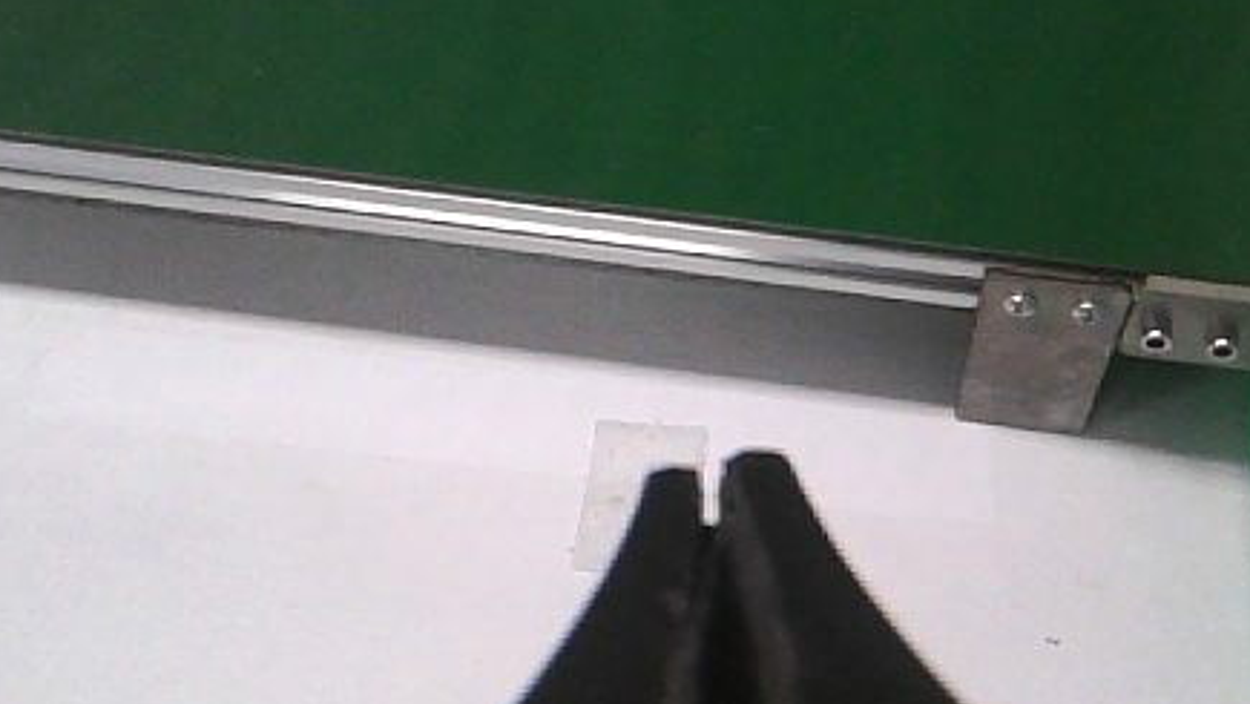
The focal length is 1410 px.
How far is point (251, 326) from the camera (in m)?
0.397
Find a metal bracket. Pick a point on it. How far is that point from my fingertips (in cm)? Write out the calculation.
Where the fingertips would meet: pixel (740, 573), depth ≈ 11.7 cm
Metal bracket: pixel (1047, 326), depth ≈ 33.8 cm
Ahead = object depth − fingertip depth = 33.8 − 11.7 = 22.1 cm
Right of the fingertips ≈ 7.9 cm
Down from the fingertips ≈ 0.2 cm
Distance = √(ahead² + right² + down²) = √(22.1² + 7.9² + 0.2²) = 23.5 cm
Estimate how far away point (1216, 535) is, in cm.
35.8
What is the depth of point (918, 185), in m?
0.338
